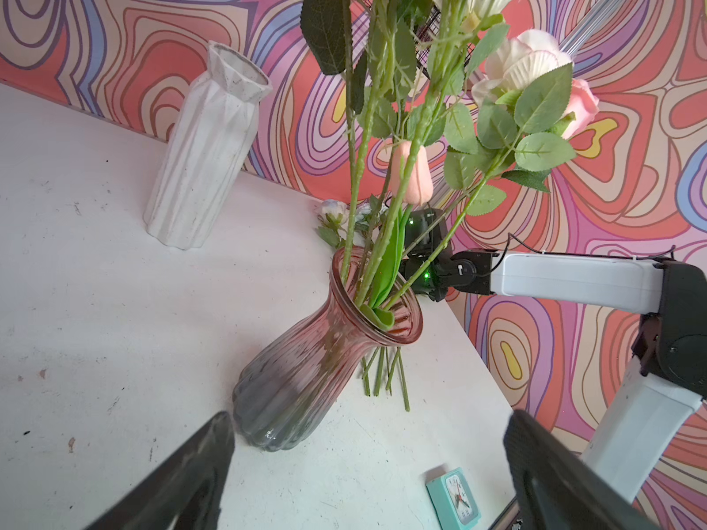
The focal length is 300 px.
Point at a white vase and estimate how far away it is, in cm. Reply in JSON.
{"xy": [215, 129], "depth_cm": 32.7}
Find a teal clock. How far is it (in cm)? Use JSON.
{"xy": [454, 503], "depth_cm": 40.2}
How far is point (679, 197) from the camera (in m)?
0.609
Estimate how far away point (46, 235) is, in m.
0.321
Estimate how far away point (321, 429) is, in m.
0.380
